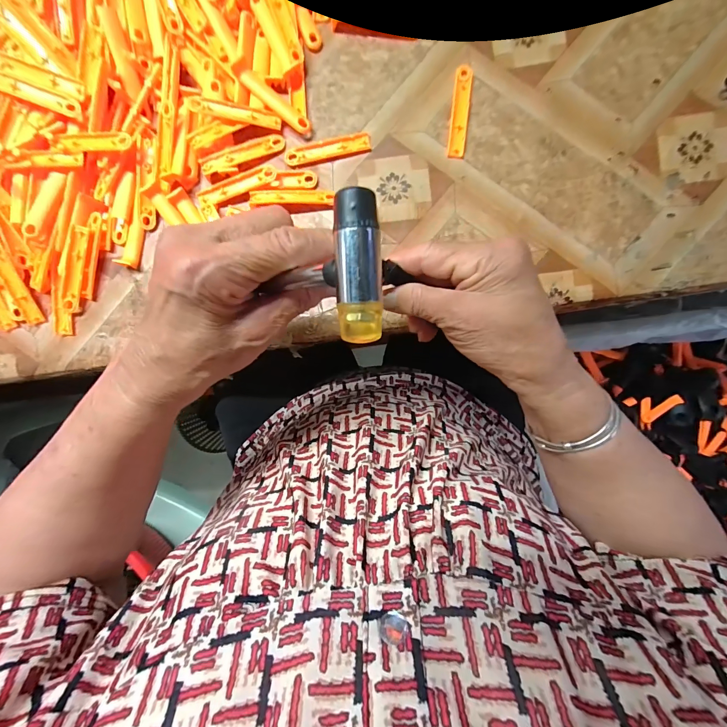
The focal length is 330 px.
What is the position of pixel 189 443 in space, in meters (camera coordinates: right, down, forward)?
(-0.494, 0.227, 0.922)

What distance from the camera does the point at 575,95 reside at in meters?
0.283

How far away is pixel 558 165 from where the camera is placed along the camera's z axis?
0.932 ft

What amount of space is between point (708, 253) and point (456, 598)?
1.157ft

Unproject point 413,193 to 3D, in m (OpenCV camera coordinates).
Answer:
(0.044, -0.151, 0.290)

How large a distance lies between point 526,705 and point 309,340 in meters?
0.257

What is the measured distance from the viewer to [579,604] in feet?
0.538

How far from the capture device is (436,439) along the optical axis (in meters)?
0.288

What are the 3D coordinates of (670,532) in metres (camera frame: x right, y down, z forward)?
(0.212, 0.117, 0.225)

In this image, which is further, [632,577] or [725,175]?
[725,175]

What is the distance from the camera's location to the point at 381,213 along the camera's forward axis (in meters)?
0.290

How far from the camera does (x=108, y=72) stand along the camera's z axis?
10.75 inches

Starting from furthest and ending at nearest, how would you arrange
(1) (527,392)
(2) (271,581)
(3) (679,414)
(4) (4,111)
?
(3) (679,414) → (4) (4,111) → (1) (527,392) → (2) (271,581)

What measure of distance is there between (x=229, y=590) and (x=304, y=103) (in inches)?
14.69

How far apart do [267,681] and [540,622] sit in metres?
0.126

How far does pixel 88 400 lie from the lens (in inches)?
7.68

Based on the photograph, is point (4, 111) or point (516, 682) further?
point (4, 111)

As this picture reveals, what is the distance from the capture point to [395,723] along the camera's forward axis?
0.125 meters

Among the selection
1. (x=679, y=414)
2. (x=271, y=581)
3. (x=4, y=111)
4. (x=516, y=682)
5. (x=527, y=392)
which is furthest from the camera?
(x=679, y=414)

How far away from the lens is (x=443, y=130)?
0.942 ft

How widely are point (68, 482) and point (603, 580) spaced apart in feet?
1.024

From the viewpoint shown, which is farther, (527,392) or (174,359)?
(527,392)

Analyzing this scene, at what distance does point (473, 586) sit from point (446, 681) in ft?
0.133
